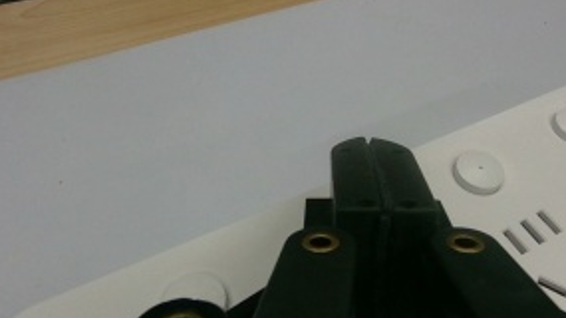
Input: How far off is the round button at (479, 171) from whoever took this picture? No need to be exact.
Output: around 13cm
